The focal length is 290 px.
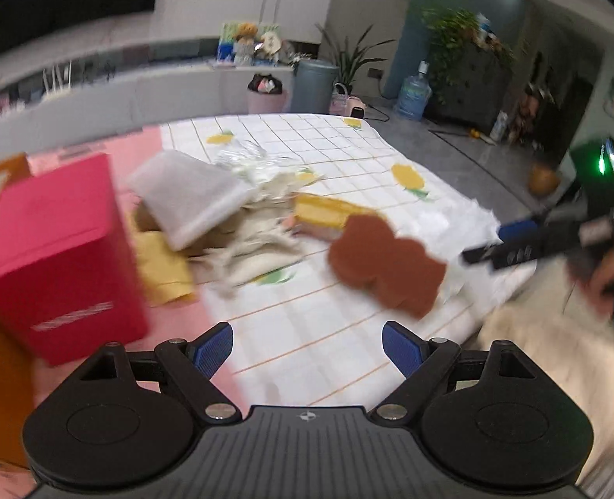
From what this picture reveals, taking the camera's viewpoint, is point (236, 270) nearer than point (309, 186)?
Yes

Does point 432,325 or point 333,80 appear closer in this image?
point 432,325

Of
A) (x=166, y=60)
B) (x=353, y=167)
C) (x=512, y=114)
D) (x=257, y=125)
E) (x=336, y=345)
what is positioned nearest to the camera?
(x=336, y=345)

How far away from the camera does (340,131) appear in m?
0.609

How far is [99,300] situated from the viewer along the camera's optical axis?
0.159m

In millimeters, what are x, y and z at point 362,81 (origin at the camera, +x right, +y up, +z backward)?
(470, 1436, -2165)

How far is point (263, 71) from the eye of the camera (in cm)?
151.7

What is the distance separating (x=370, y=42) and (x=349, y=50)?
0.247 metres

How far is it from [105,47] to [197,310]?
1864 millimetres

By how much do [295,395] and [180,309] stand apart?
0.408 feet

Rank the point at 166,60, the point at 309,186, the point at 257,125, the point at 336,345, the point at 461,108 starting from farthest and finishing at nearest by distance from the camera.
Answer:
1. the point at 461,108
2. the point at 166,60
3. the point at 257,125
4. the point at 309,186
5. the point at 336,345

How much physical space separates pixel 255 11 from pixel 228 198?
6.211 feet

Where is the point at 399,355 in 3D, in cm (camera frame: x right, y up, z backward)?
(4.0, -4.6, -11.6)

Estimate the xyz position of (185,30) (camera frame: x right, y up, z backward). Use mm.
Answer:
(-735, 1340, -1294)

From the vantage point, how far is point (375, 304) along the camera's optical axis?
0.944ft

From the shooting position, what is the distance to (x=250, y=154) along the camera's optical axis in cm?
35.2

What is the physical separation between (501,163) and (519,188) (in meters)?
0.500

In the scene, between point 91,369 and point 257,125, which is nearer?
point 91,369

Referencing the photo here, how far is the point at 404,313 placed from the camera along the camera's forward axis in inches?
11.14

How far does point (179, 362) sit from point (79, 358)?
0.620 feet

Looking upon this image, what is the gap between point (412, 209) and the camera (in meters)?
0.433

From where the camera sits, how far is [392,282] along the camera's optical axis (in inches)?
10.54

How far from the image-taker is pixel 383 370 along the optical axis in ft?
0.774
